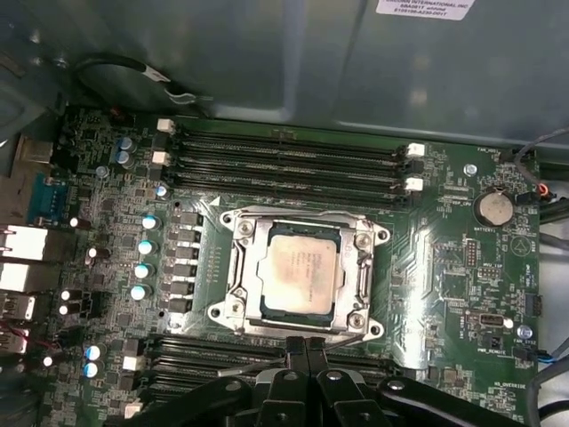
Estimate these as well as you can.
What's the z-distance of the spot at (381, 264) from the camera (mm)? Approximately 211 millimetres.
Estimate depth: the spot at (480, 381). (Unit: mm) Approximately 202 millimetres.
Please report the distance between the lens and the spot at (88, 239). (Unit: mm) Approximately 213 millimetres.
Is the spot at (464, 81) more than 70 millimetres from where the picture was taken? Yes.
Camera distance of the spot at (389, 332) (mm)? Approximately 205 millimetres.
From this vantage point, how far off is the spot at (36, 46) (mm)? Approximately 159 millimetres.
